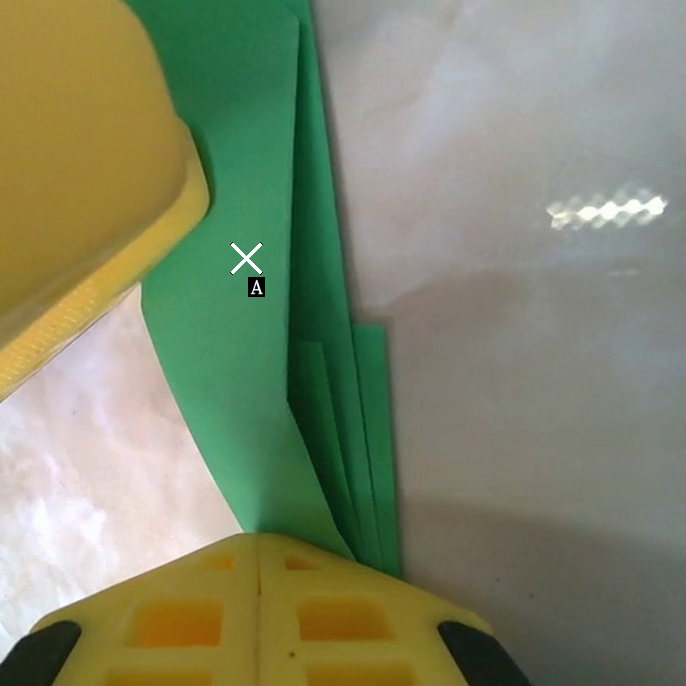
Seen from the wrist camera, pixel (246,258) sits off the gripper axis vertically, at 5.0 cm up.
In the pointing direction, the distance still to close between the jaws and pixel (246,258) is 0.7 cm.
